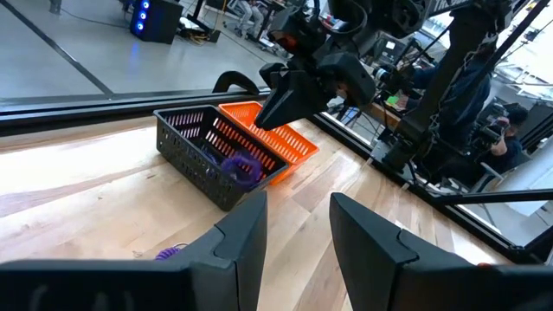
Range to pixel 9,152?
26.4 centimeters
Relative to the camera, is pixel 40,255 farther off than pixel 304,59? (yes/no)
No
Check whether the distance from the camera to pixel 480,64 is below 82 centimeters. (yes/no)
Yes
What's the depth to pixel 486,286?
3.8 centimeters
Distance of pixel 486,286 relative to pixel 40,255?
27.0 centimeters
